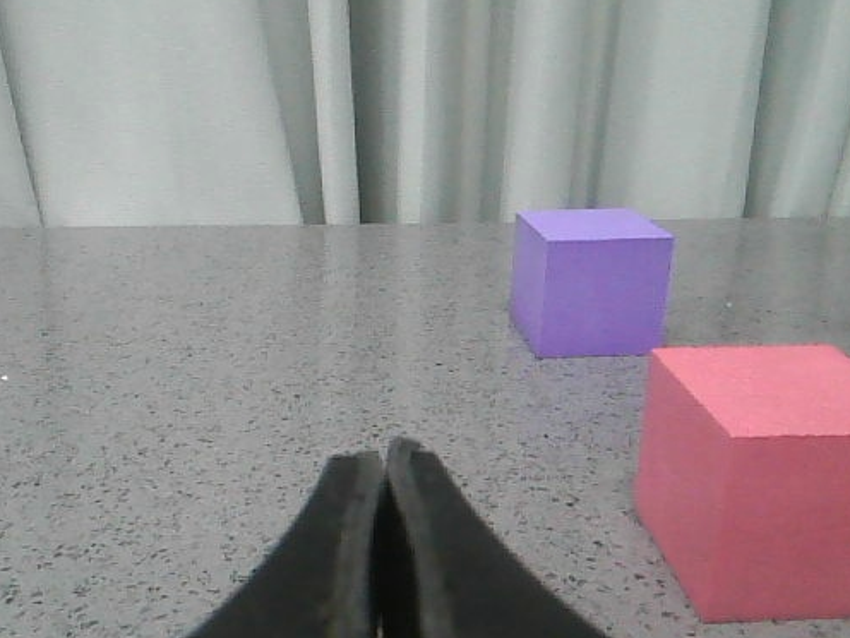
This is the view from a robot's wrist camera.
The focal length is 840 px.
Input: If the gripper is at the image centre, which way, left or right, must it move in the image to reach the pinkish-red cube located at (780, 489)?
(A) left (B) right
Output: (B)
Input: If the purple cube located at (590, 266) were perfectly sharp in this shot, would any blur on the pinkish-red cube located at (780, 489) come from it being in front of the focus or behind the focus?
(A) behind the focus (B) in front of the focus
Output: (B)
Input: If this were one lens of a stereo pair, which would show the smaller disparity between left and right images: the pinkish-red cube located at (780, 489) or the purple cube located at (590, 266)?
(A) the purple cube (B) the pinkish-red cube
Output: (A)
